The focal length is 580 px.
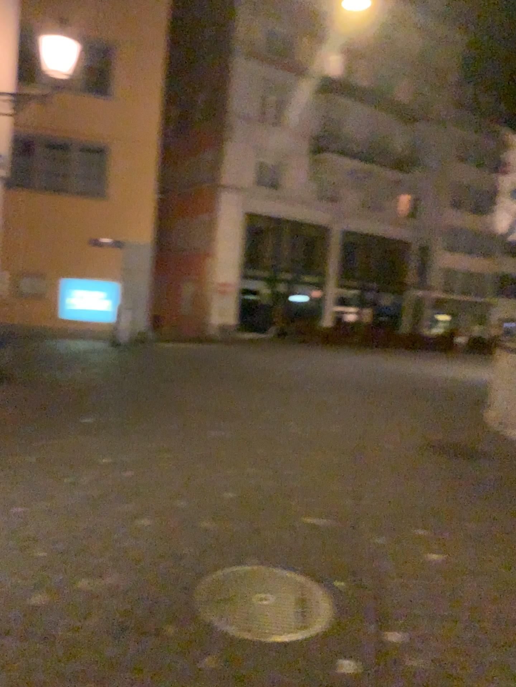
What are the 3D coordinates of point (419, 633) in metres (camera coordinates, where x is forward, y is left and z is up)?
(2.81, -0.78, -1.44)

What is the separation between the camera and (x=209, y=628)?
2738 millimetres

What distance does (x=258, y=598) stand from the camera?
9.94 feet

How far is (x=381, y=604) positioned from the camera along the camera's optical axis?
306 cm

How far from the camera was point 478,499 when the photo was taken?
4.73 metres

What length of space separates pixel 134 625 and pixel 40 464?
2.41m

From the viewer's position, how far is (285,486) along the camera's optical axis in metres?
4.74

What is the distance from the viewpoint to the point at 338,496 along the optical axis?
15.1 ft

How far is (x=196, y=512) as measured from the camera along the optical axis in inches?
161

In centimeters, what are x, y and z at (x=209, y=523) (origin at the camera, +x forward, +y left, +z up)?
(393, 32, -127)

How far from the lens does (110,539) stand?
354cm

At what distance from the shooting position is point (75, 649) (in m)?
2.49

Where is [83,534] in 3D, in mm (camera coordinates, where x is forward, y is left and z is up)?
(3584, 1070, -1222)

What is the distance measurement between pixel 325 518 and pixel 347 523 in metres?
0.16
